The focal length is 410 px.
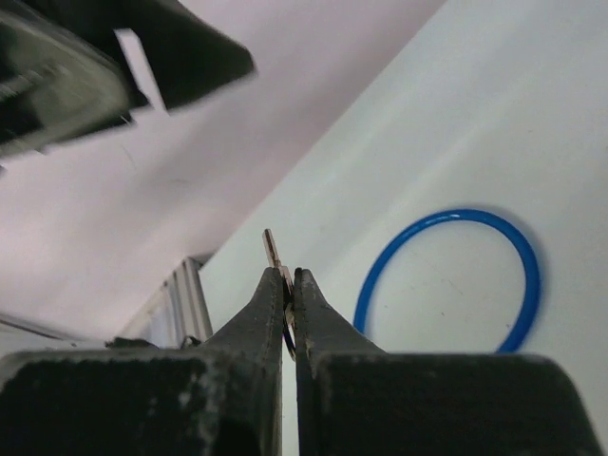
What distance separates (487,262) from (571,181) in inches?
4.06

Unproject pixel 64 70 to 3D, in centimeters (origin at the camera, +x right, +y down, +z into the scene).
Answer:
(-9.6, -6.3, 15.9)

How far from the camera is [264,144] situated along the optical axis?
73.9 centimetres

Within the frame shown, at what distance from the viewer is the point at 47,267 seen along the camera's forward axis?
71.9 centimetres

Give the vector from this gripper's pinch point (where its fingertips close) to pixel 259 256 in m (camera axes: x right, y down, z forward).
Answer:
(-0.066, 0.027, 0.500)

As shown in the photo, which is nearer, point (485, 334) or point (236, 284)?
point (485, 334)

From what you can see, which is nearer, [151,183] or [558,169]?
[558,169]

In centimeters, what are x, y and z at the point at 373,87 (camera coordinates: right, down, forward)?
(11.3, -22.7, 66.5)

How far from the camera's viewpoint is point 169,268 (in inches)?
32.00

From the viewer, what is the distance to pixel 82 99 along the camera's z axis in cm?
16.0

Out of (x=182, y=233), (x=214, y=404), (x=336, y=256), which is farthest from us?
(x=182, y=233)

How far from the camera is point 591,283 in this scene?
32.6cm

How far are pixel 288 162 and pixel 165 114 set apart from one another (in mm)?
237

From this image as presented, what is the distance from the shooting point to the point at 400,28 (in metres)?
0.711

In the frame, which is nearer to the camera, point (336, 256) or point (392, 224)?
point (392, 224)

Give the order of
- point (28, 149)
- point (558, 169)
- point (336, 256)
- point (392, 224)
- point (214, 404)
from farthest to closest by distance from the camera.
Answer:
point (336, 256)
point (392, 224)
point (558, 169)
point (28, 149)
point (214, 404)

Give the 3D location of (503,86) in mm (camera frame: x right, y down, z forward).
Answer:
(233, -166, 484)

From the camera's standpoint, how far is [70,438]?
0.099 ft

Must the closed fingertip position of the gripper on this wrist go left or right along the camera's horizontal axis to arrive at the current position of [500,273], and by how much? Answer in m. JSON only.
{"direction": "right", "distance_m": 0.185}

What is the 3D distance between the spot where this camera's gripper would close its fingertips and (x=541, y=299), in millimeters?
284

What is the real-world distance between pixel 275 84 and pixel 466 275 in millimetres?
456

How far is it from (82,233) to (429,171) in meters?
0.588

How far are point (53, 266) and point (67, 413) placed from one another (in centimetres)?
81.9

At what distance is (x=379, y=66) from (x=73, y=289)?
70.4 cm

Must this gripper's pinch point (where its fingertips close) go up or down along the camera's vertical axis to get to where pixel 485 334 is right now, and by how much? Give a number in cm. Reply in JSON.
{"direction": "down", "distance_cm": 7.6}

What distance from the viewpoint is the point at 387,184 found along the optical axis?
535 millimetres

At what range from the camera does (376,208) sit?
0.526 m
